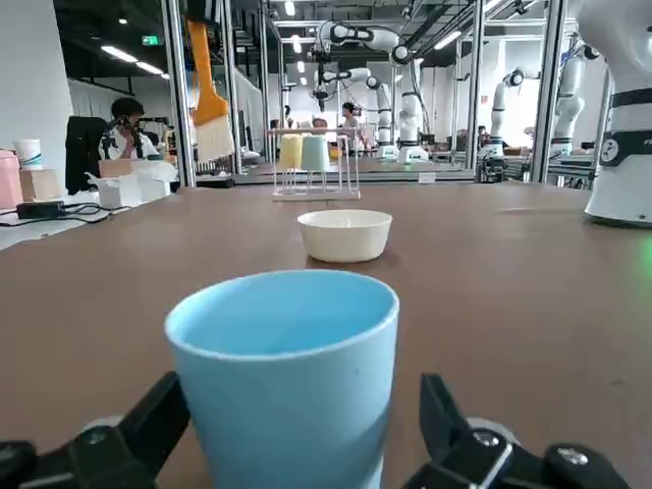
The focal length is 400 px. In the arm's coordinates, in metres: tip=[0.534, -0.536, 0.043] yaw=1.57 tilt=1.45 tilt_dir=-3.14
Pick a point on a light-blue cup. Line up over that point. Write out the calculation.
Light-blue cup: pixel (277, 401)
Where the gripper would land: (312, 478)
Error right in the picture ≈ -0.003 m
Error up in the picture ≈ -0.050 m (as if seen from straight overhead; perspective puts the point's pixel above the landing spot)
Picture right, in the arm's axes = (cos(yaw), sin(yaw)) = (cos(1.57), sin(1.57)) = (0.001, 1.000)
Picture up, in the arm's axes = (-sin(yaw), cos(yaw)) = (-1.000, 0.001)
Move = error right * picture right + error up * picture up = -0.003 * (0.001, 1.000) + (-0.050) * (-1.000, 0.001) = (0.050, -0.003) m
New position = tip + move = (0.534, -0.536) + (0.050, -0.003) = (0.584, -0.539) m
Length of the move = sqrt(0.050^2 + (-0.003)^2) = 0.050 m
Lined up already (within 0.02 m)? 0.050 >= 0.02, so no
